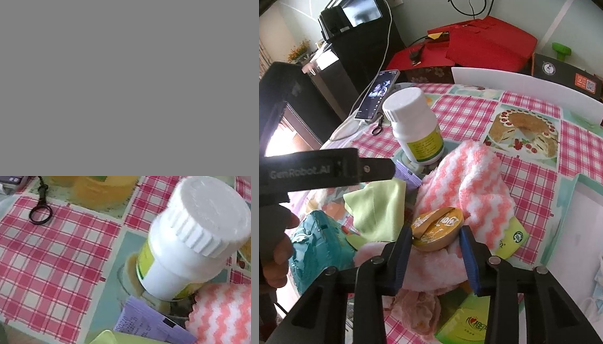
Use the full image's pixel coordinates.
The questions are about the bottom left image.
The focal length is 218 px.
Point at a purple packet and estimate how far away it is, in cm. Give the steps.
Position in the image: (151, 325)
Endpoints: (121, 312), (194, 341)
Apparent size = √((194 − 121)² + (341 − 312)²) = 79 px
Actual size ≈ 6.3 cm
Depth = focal length × actual size ÷ apparent size = 218 × 6.3 ÷ 79 = 17.4 cm
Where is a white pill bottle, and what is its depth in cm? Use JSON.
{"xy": [190, 240], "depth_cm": 11.0}
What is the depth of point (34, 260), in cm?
17.2
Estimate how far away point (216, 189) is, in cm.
11.3
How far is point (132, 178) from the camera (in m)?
0.231
